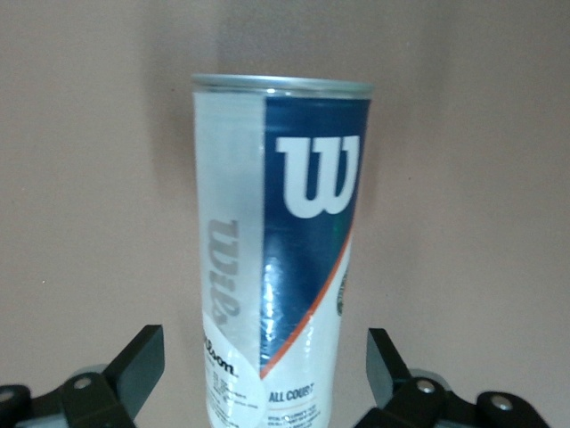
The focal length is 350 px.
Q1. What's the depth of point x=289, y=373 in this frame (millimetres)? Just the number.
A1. 157

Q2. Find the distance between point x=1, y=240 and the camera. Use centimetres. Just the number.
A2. 21.5

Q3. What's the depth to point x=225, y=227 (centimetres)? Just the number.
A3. 13.7

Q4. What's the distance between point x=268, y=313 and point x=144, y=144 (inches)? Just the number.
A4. 4.7

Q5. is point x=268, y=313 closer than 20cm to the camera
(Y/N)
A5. Y

